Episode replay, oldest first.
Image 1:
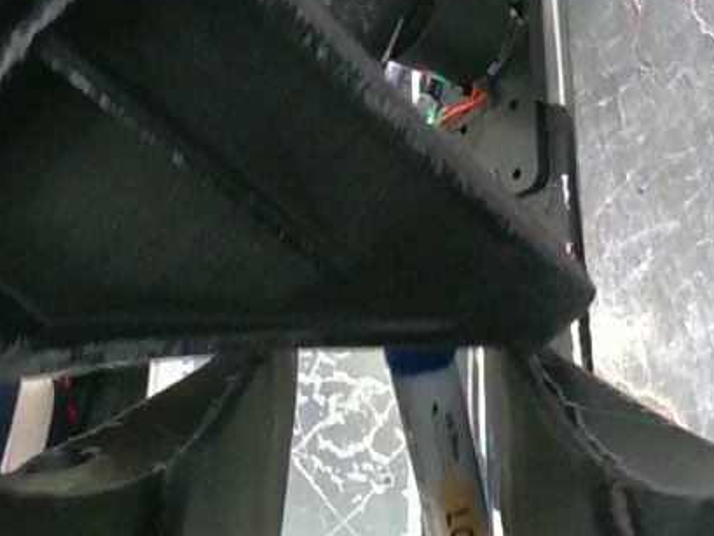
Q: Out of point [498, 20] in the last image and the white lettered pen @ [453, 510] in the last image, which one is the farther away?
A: The farther one is point [498, 20] in the last image.
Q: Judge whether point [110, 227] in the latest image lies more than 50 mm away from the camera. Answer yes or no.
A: yes
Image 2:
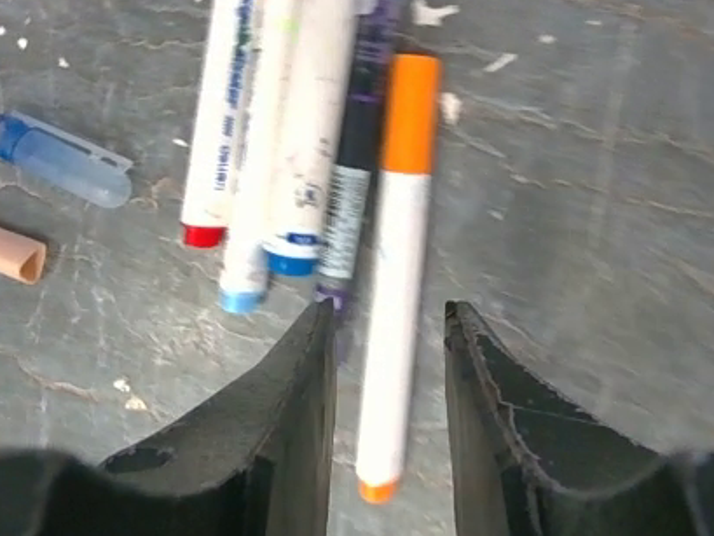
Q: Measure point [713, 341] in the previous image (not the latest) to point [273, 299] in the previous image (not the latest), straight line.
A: It comes to 239 mm.
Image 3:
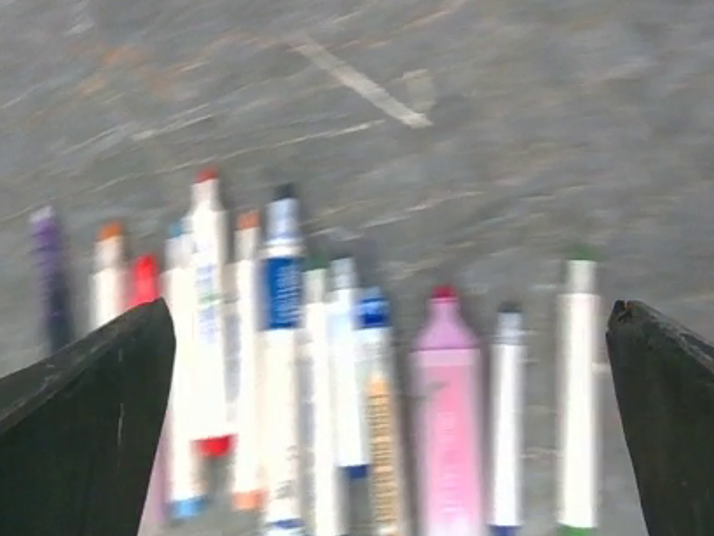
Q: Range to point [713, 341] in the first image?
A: Somewhere near 290 mm.
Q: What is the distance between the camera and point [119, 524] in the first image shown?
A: Estimated at 51 mm.
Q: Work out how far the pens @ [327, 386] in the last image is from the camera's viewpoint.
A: I'd say 292 mm.
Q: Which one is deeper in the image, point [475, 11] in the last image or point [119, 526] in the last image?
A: Point [475, 11] in the last image is more distant.
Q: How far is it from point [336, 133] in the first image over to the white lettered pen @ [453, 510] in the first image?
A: Somewhere around 66 mm.
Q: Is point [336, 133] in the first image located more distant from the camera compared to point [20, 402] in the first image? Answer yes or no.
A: no
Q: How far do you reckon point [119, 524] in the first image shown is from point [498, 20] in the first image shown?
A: My estimate is 380 mm.
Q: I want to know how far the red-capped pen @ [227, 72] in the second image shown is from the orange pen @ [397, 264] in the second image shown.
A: It comes to 67 mm.
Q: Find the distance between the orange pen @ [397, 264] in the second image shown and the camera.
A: The camera is 200 mm from the orange pen @ [397, 264] in the second image shown.
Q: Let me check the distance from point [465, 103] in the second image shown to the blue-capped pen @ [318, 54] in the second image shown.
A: Around 41 mm, point to point.
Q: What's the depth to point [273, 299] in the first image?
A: 107 mm or so.
